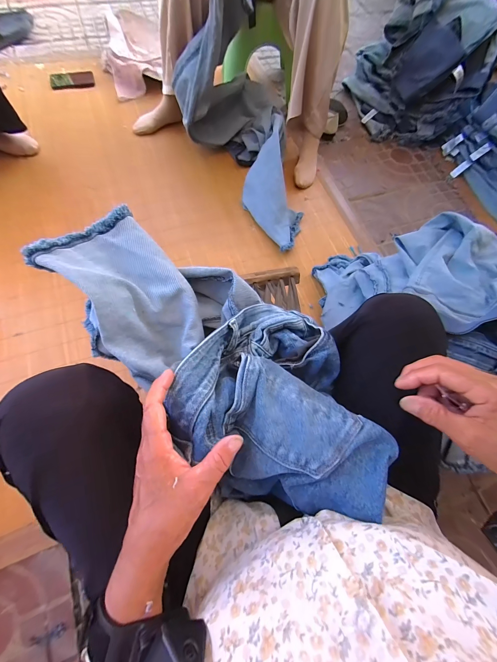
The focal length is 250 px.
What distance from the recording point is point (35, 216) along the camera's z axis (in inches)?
34.31

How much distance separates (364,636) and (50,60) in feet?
6.759

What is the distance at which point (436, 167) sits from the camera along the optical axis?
1000 millimetres

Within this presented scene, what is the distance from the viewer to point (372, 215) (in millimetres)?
904

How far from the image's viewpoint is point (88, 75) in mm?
1177

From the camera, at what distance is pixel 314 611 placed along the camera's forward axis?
0.179m

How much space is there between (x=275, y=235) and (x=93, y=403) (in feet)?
2.368

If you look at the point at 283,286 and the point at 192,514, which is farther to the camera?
the point at 283,286

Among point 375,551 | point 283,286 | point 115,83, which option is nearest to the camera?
point 375,551

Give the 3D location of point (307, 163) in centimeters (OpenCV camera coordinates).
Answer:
(21.9, -61.8, 93.9)

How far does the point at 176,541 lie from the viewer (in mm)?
194

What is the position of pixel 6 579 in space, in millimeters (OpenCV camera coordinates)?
(-534, 549, 562)

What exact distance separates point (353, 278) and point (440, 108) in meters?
0.851

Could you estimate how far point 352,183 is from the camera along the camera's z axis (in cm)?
94.1

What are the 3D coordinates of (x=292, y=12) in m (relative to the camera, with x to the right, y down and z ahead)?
(0.126, -0.919, 0.735)

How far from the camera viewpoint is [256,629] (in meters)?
0.175

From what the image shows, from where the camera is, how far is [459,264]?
521 mm

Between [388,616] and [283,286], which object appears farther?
[283,286]

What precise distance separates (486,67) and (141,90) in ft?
4.290

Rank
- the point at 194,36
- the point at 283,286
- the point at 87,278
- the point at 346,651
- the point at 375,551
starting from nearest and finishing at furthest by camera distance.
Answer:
the point at 346,651 → the point at 375,551 → the point at 87,278 → the point at 283,286 → the point at 194,36

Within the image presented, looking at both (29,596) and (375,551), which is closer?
(375,551)

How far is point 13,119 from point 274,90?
41.35 inches

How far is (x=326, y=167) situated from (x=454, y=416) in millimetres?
1061
